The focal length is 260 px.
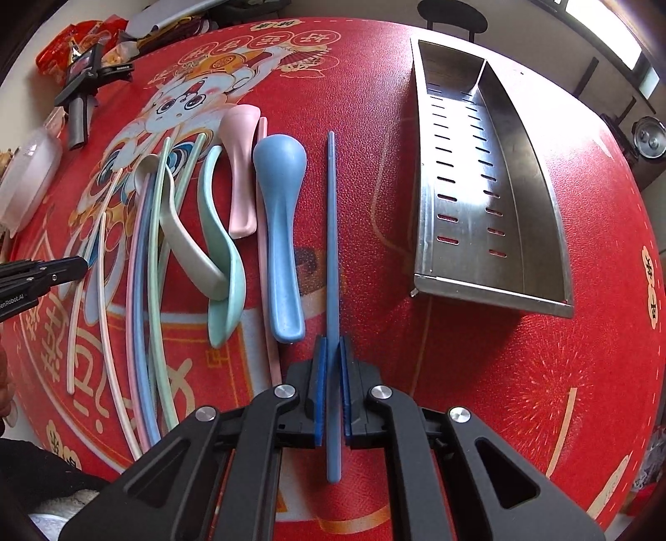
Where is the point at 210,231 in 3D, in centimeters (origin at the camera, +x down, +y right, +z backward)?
(-2.6, -6.9, -13.5)

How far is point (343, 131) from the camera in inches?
6.98

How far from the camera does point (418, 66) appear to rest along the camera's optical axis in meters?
0.15

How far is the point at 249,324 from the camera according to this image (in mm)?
137

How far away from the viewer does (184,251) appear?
0.13m

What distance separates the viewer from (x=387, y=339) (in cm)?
13.1

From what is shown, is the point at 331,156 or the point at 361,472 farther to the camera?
the point at 331,156

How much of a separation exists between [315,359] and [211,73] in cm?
36.6

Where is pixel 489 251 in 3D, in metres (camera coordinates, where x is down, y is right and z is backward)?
(-0.016, 0.102, -0.142)

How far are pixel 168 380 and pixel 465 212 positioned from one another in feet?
0.71

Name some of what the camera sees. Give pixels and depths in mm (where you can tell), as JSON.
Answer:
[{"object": "steel utensil tray", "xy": [516, 291]}, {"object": "cream spoon", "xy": [183, 233], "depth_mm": 131}, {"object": "pink spoon", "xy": [239, 167], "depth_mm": 160}, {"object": "white container", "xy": [29, 179]}, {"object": "green spoon", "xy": [223, 258], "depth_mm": 129}, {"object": "blue spoon", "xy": [281, 233], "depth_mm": 141}]

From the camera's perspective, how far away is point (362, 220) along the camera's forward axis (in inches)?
6.00

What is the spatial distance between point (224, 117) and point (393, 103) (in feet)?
0.49

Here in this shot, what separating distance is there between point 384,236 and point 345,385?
0.09m

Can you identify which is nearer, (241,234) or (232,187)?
(241,234)

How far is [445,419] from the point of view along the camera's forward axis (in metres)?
0.07

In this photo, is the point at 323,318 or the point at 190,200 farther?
the point at 190,200

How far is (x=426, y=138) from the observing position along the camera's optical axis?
0.12 m
